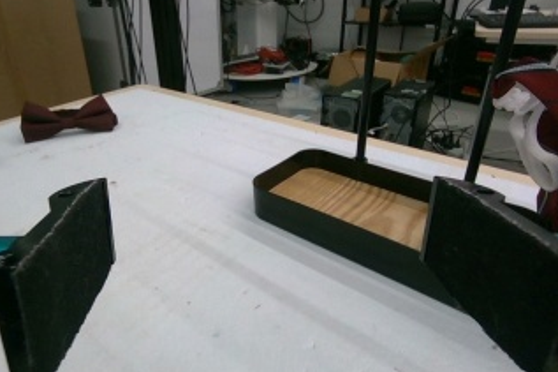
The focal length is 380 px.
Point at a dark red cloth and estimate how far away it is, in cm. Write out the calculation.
Pixel: (44, 122)
Edges: (22, 123), (113, 114)
Size in pixels = √((113 − 22)² + (123 − 114)²) = 91 px
True size ≈ 12.1 cm
Depth = focal length × true size ÷ size in pixels = 380 × 12.1 ÷ 91 = 50.5 cm
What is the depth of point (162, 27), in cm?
142.0
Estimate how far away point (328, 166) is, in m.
0.37
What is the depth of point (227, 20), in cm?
309.9
